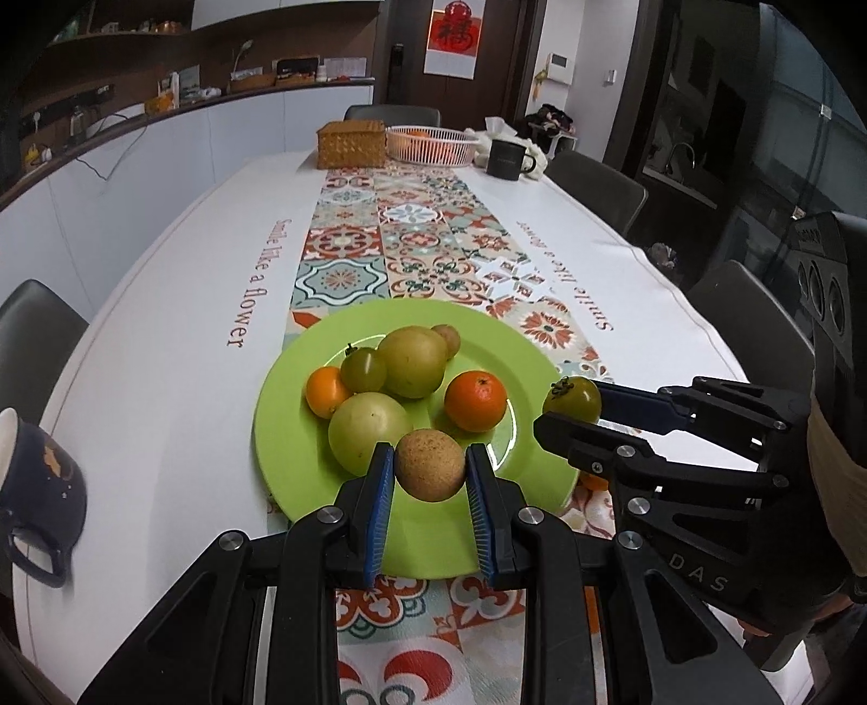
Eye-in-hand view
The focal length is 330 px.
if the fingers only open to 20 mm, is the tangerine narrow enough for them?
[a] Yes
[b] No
[b]
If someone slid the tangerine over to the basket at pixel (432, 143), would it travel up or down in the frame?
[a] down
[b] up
[b]
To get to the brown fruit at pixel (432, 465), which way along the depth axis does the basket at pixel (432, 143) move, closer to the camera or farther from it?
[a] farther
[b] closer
[b]
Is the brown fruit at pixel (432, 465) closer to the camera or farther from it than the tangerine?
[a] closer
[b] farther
[a]
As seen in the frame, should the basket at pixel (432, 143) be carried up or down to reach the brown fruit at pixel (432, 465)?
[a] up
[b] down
[b]
